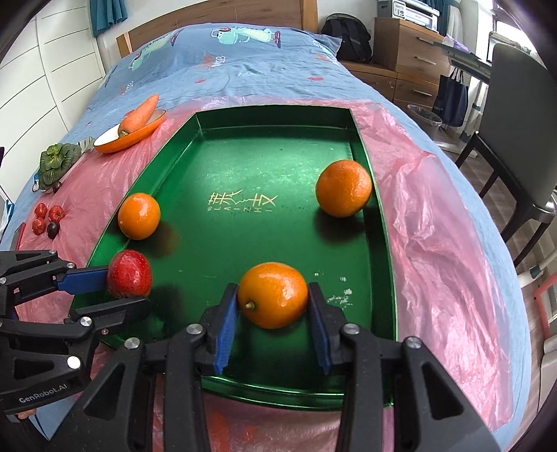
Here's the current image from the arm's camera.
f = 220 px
Question: As seen in the photo, which lies farther from the camera: the carrot or the orange?
Answer: The carrot

Question: Can you estimate how wide the orange actually is? A rough figure will do.
Answer: 4 cm

Question: How far away does the pink plastic sheet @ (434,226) sit from the point where this was shot? A rough figure will do.
Answer: 14 cm

